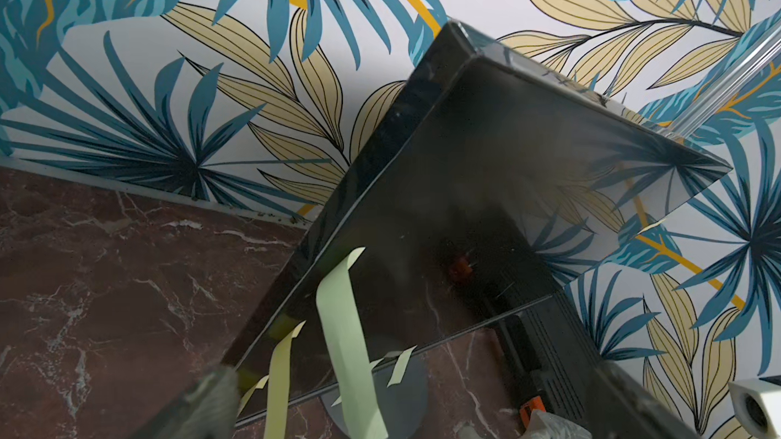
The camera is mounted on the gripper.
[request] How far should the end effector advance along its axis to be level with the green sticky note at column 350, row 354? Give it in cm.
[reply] 3.6 centimeters
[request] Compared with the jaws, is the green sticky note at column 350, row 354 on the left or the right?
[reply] left
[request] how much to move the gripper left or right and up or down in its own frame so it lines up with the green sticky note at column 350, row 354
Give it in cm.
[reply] 2.4 centimeters left, then 3.7 centimeters down
